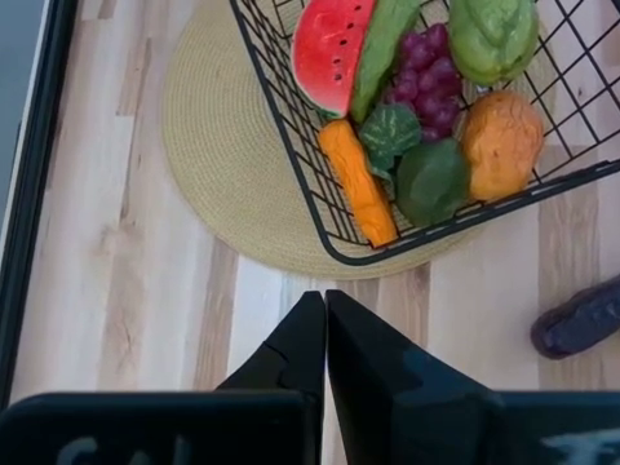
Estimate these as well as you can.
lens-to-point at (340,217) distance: 386 millimetres
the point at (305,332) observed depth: 79 millimetres
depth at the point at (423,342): 365 millimetres
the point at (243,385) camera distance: 60 millimetres
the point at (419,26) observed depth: 407 millimetres
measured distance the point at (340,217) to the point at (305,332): 309 millimetres
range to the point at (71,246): 419 millimetres
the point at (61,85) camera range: 449 millimetres
